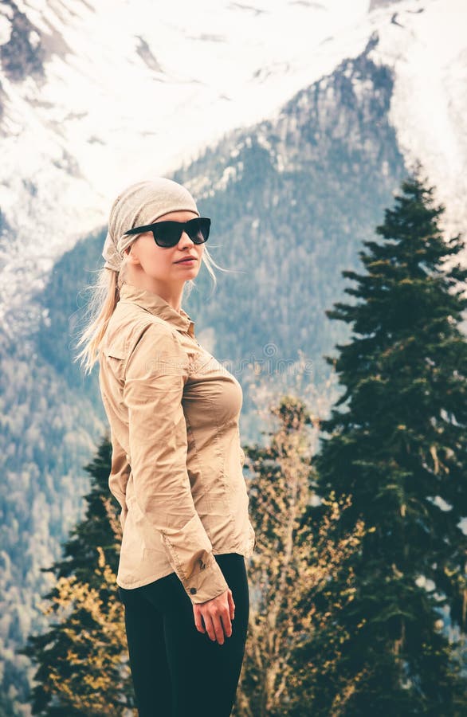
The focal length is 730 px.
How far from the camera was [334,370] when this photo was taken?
1278 cm

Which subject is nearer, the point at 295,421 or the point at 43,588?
the point at 295,421

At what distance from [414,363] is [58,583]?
702 cm

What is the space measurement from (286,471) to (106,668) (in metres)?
4.93

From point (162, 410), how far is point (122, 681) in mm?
12093

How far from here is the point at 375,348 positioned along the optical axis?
13062mm

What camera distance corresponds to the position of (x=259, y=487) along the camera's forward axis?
11938 mm

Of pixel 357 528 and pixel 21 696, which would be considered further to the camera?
pixel 21 696

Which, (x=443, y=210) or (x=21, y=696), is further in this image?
(x=21, y=696)

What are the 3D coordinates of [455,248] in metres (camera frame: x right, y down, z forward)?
(4.04, -2.01, 13.22)

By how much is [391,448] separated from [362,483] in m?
0.88

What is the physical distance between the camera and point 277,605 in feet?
34.6

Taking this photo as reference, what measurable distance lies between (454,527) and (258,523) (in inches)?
135

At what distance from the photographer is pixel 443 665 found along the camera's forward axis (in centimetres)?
1160

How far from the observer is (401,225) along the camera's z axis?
13.6 m

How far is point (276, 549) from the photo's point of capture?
11555mm

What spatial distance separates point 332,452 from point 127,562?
1096 cm

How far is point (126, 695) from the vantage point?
39.6ft

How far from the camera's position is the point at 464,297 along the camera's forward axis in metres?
13.3

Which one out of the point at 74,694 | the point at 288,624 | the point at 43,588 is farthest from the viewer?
the point at 43,588

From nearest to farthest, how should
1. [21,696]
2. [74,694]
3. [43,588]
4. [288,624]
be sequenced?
[288,624]
[74,694]
[21,696]
[43,588]

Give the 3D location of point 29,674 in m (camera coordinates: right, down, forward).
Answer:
(-15.61, 24.12, 55.50)

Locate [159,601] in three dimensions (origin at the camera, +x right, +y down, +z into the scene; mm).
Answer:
(-180, 594, 1772)
